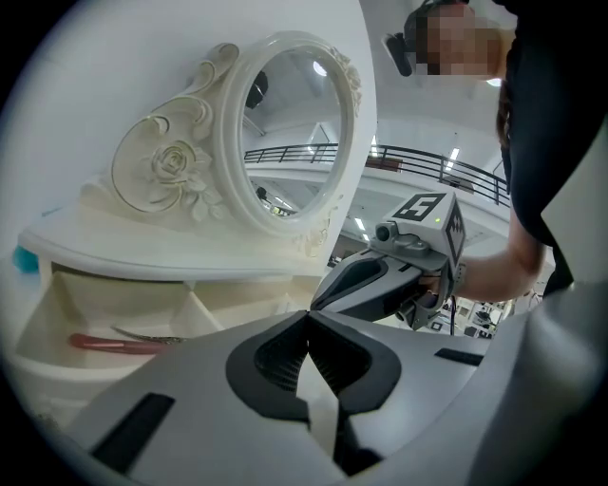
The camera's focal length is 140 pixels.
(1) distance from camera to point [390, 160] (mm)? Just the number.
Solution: 2667
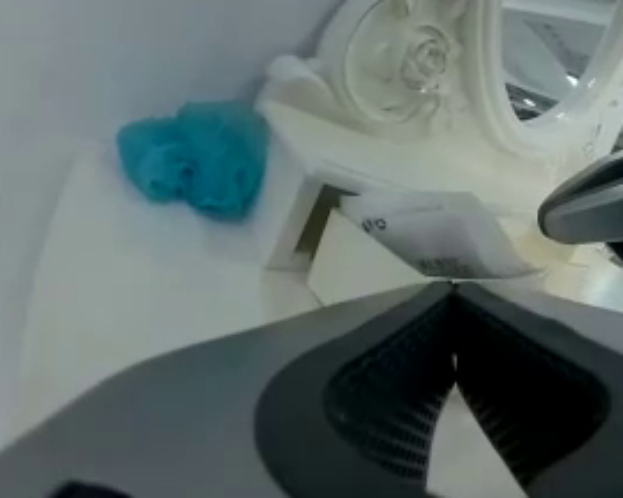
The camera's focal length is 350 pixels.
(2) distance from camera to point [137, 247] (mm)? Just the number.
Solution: 234
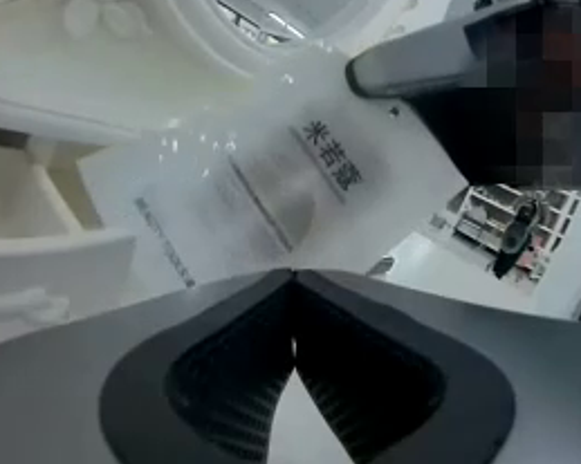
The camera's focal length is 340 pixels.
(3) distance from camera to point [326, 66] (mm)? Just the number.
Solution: 152
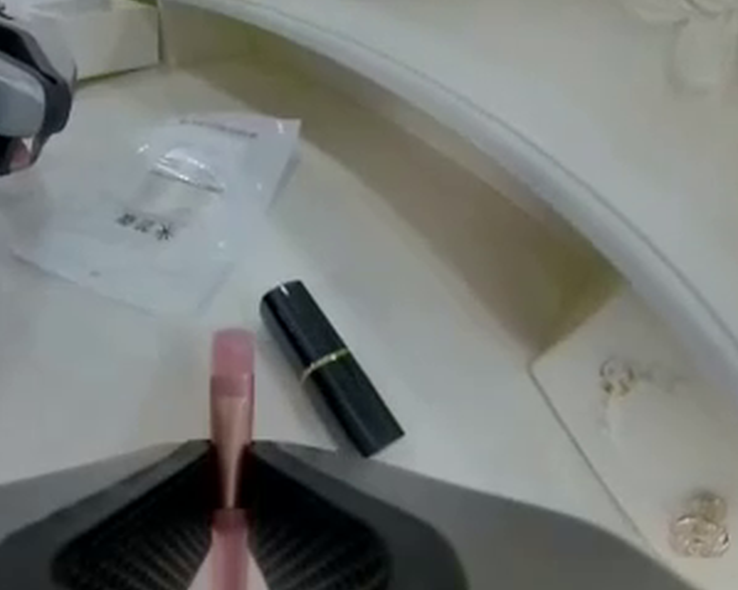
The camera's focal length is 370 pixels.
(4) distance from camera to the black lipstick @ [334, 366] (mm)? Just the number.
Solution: 139
